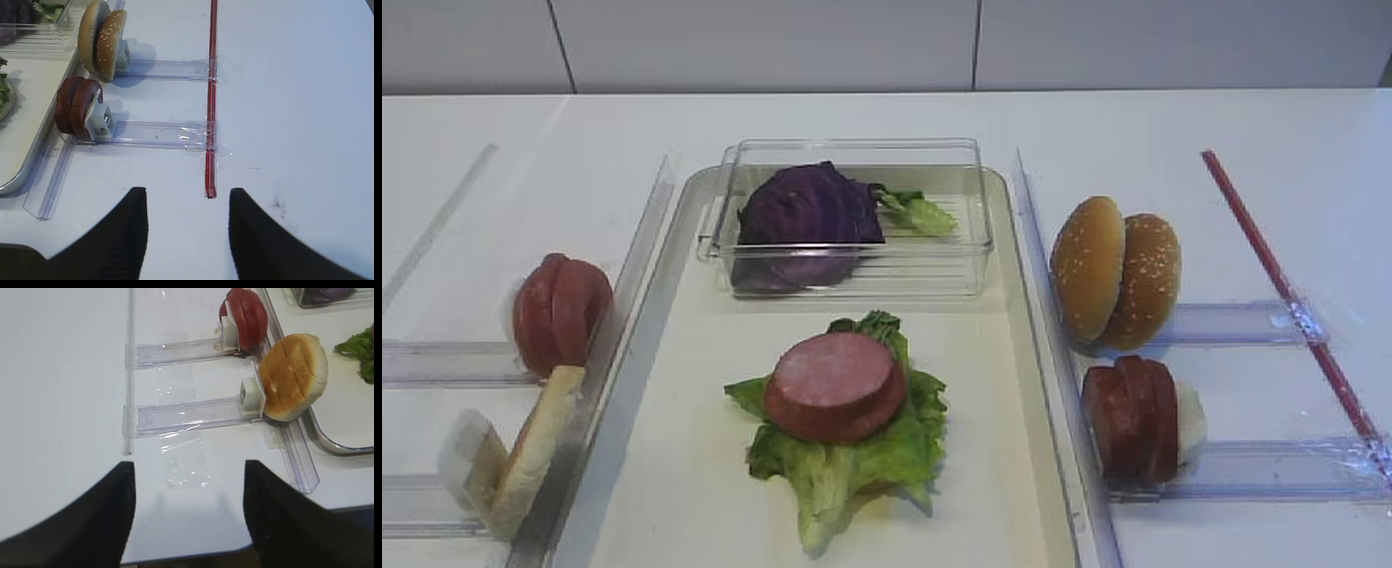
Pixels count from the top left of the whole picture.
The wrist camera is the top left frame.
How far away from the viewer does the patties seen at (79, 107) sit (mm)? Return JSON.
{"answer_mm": 294}

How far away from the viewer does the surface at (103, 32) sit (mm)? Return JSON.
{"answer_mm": 334}

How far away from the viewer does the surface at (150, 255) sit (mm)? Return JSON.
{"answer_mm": 266}

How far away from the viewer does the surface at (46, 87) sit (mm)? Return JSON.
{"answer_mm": 390}

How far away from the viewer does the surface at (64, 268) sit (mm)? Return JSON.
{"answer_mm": 66}

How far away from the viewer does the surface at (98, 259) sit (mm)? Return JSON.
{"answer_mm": 69}

